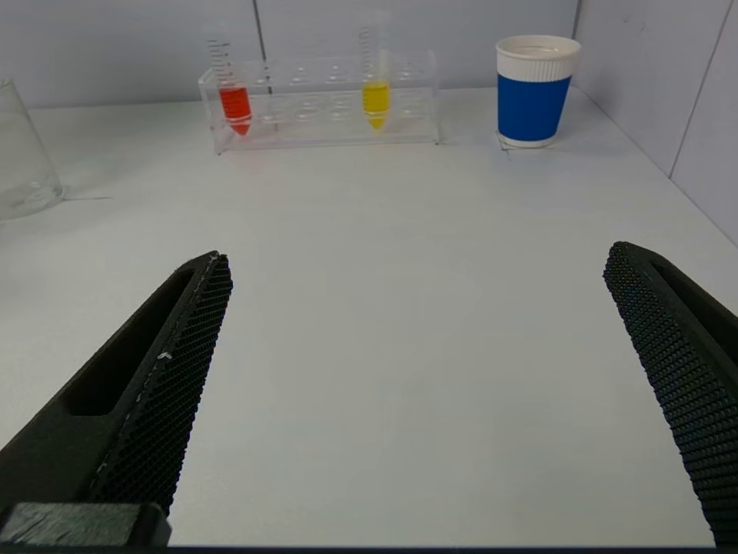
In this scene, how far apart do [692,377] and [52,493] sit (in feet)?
0.33

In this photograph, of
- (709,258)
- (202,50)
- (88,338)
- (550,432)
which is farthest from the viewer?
(202,50)

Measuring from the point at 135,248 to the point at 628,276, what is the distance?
374 millimetres

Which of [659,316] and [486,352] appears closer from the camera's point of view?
[659,316]

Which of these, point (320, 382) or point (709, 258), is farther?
point (709, 258)

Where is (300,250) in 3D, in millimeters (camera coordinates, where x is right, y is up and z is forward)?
(-51, 20, 381)

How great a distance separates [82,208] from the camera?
1.493ft

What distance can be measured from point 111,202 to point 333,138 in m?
0.23

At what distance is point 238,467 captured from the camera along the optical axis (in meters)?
0.24

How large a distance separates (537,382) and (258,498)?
154 millimetres

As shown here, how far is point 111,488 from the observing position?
0.07m

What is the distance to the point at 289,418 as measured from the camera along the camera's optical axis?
0.26 m

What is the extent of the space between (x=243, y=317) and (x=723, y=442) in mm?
283

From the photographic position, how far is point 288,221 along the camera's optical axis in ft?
1.36

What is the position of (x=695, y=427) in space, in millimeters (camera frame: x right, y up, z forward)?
(58, -27, 87)

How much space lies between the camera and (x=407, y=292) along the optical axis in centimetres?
33.6

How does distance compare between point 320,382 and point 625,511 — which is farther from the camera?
point 320,382

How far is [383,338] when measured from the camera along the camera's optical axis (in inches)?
11.91

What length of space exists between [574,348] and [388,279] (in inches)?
5.05

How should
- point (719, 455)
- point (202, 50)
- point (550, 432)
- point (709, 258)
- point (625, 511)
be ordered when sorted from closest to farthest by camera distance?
point (719, 455) → point (625, 511) → point (550, 432) → point (709, 258) → point (202, 50)

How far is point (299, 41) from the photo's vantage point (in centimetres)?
63.9

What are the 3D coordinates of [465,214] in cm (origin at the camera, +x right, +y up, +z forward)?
(7.9, 5.1, 40.8)

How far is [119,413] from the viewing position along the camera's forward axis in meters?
0.07
